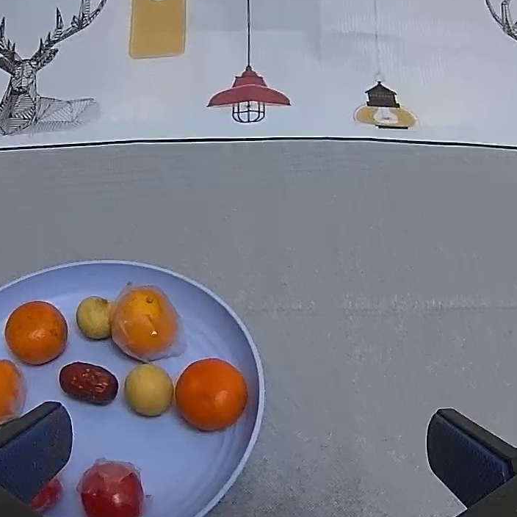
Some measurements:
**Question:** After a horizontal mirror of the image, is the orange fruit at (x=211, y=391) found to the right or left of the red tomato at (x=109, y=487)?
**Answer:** Left.

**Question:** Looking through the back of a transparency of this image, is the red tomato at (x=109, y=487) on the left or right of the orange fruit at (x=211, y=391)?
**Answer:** Right.

